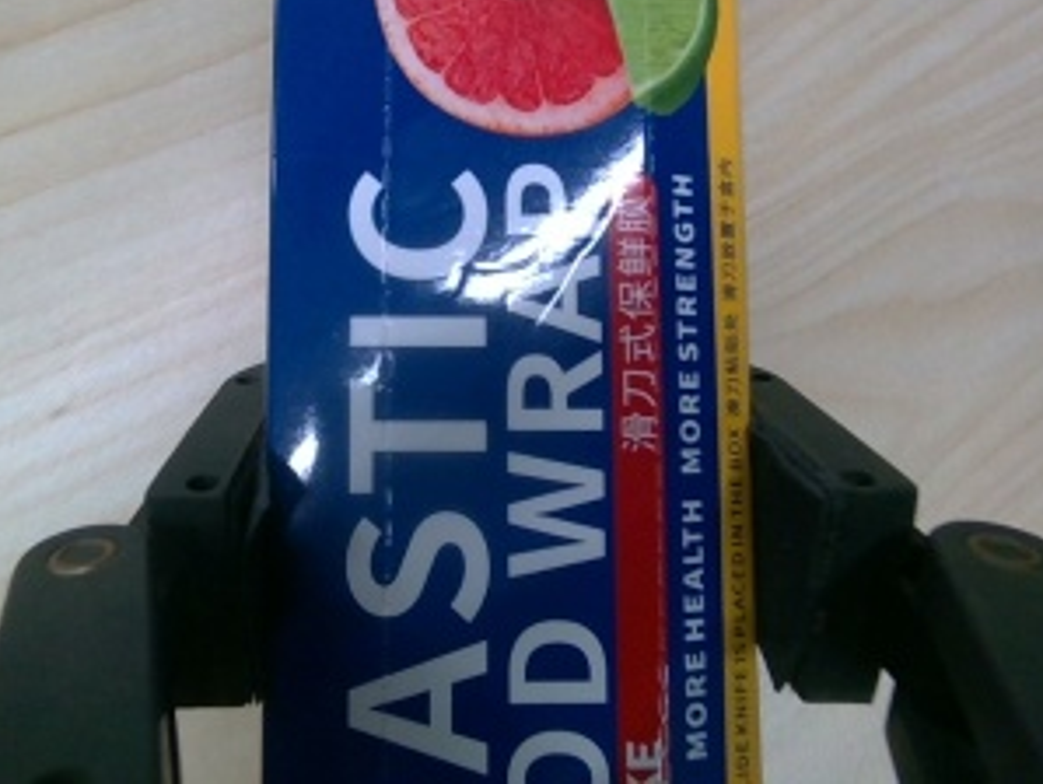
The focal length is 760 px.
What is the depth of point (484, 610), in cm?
8.1
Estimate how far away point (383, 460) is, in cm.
8.3
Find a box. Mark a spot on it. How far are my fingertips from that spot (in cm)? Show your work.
Where the fingertips would meet: pixel (488, 414), depth ≈ 11.4 cm
Box: pixel (512, 628), depth ≈ 8.1 cm
Forward = object depth − fingertip depth = 8.1 − 11.4 = -3.3 cm
Right of the fingertips ≈ 0.0 cm
Down from the fingertips ≈ 2.1 cm
Total distance = √(forward² + right² + down²) = √((-3.3)² + 0.0² + 2.1²) = 3.9 cm
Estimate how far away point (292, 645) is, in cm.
8.1
